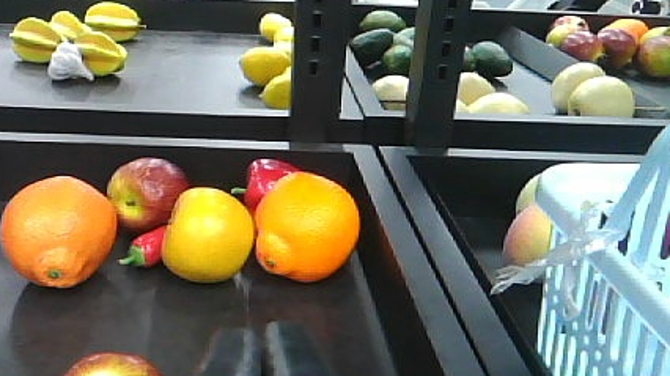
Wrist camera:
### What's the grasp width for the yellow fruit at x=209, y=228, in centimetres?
The estimated width of the yellow fruit at x=209, y=228 is 7.4 centimetres.

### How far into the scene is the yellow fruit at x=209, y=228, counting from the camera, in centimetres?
From the viewpoint of this photo, the yellow fruit at x=209, y=228 is 64.2 centimetres away.

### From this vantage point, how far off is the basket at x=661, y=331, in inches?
The basket at x=661, y=331 lies at roughly 15.1 inches from the camera.

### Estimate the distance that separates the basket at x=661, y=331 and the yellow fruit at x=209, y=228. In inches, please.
As the crow flies, the basket at x=661, y=331 to the yellow fruit at x=209, y=228 is 13.9 inches.

